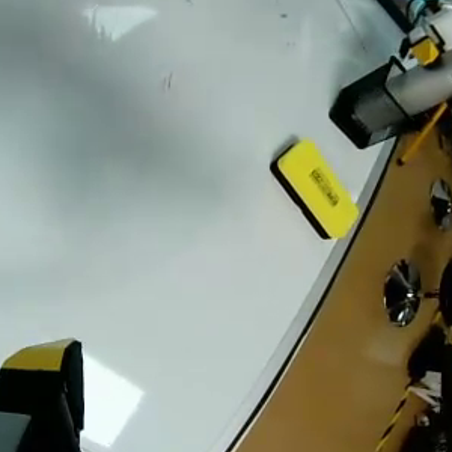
- If you measured the yellow eraser seen at 303,172 with a tape, what would you get along its longest side? Roughly is fine.
- About 110mm.
- From where this photo was taken, how far away is the yellow eraser seen at 303,172? Roughly is fine.
- About 327mm.
